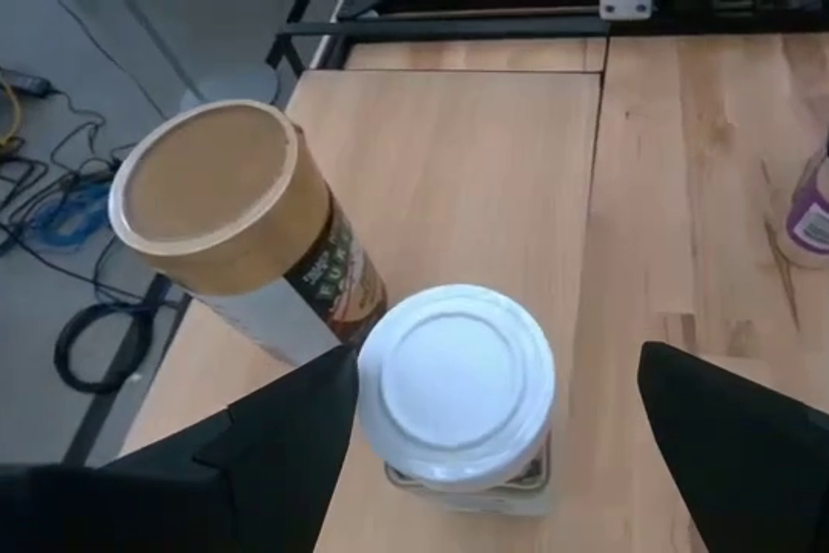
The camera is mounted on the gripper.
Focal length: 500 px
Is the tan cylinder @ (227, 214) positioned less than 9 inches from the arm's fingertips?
Yes.
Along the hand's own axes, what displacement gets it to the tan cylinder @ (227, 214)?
79 millimeters to the left, 24 millimeters up, 47 millimeters forward.
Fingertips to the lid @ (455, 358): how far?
12 millimeters.
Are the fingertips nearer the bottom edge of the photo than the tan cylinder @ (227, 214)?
Yes.
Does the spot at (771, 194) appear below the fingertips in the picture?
No.
